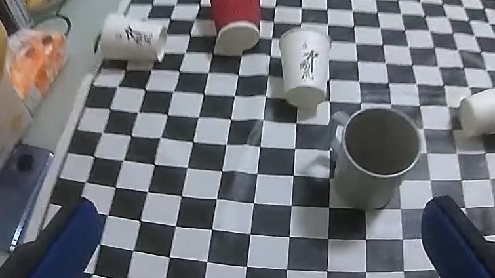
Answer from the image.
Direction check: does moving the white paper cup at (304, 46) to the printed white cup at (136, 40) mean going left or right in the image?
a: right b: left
b
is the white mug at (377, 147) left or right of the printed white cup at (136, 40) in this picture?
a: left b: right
b
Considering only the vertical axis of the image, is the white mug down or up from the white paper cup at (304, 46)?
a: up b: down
b
